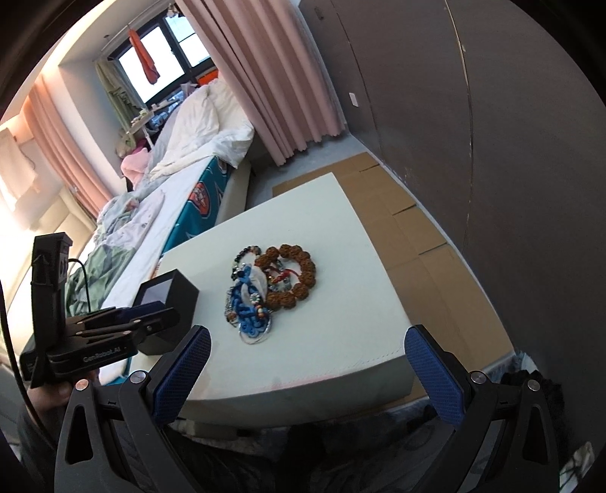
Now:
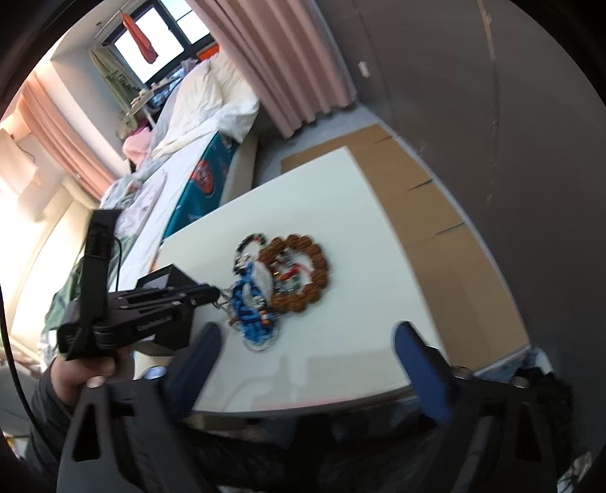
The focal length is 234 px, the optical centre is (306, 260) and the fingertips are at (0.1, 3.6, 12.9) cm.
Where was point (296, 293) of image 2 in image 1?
[287, 291]
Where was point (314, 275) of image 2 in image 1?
[302, 276]
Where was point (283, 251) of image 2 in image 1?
[276, 259]
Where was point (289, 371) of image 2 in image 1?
[280, 359]
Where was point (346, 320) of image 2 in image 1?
[330, 312]
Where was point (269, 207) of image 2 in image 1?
[264, 223]
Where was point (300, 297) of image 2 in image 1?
[290, 294]
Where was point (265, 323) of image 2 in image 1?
[261, 316]
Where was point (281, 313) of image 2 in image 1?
[273, 310]
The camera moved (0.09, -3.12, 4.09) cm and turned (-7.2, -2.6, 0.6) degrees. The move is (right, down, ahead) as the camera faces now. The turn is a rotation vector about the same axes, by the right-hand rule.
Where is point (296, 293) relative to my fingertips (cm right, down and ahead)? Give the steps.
Same point in image 1: (287, 291)
Lens distortion: small
With the camera's turn undone = (287, 291) rotated by (7.2, 2.6, -0.6) degrees = (298, 262)
Disparity in y = 262 - 293 = -31 px
Pixels from centre = 262 - 260 = 2 px
Depth = (focal length · move down - pixels from centre · move ahead) / disparity = (234 · (-3.12) - 2 · 4.09) / (-31) = (-730.08 - 8.18) / (-31) = -738.26 / (-31) = 23.8 cm
Right of the camera = (x - centre x) · depth / focal length = (296 - 306) · 23.8 / 234 = -1.0 cm
Down from the camera = (y - centre y) · depth / focal length = (293 - 260) · 23.8 / 234 = 3.4 cm
Offset = (right, down, depth) - fingertips = (-1.0, 3.4, 23.8) - (0.1, 3.6, 12.9) = (-1.1, -0.2, 10.9) cm
Between the fingers? no
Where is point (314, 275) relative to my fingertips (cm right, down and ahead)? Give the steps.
Same point in image 1: (302, 276)
Lens distortion: small
With the camera's turn undone = (302, 276) rotated by (7.2, 2.6, -0.6) degrees = (313, 247)
Disparity in y = 247 - 275 = -28 px
Pixels from centre = 247 - 260 = -13 px
Depth = (focal length · move down - pixels from centre · move ahead) / disparity = (234 · (-3.12) - (-13) · 4.09) / (-28) = (-730.08 - (-53.17)) / (-28) = -676.91 / (-28) = 24.2 cm
Right of the camera = (x - centre x) · depth / focal length = (314 - 306) · 24.2 / 234 = 0.8 cm
Down from the camera = (y - centre y) · depth / focal length = (275 - 260) · 24.2 / 234 = 1.6 cm
Offset = (right, down, depth) - fingertips = (0.8, 1.6, 24.2) - (0.1, 3.6, 12.9) = (0.7, -2.0, 11.3) cm
Between the fingers? no
